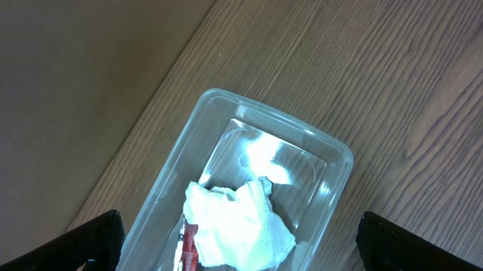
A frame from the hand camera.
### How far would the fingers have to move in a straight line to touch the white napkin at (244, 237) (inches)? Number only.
9.4

